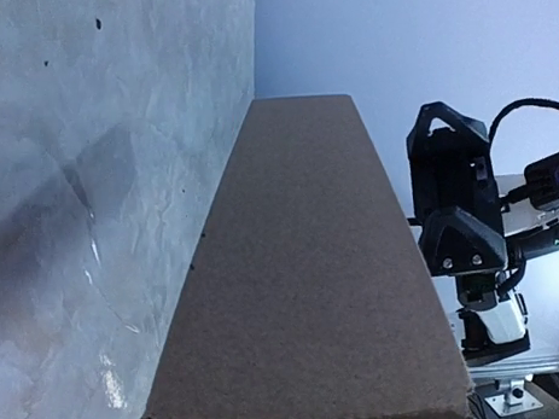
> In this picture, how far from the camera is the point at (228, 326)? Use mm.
The point at (228, 326) lies at roughly 74 millimetres from the camera.
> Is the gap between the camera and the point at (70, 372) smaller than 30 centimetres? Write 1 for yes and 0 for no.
1
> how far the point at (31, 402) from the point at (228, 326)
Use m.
Straight-line distance, the point at (31, 402) to the point at (228, 326): 0.152 metres.
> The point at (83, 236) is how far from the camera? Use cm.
In camera coordinates, the point at (83, 236) has a depth of 21.4 centimetres.
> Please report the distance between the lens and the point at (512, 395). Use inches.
The distance from the camera to the point at (512, 395) is 32.7 inches.
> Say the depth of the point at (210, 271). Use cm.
The camera sees the point at (210, 271) at a depth of 8.8 centimetres.
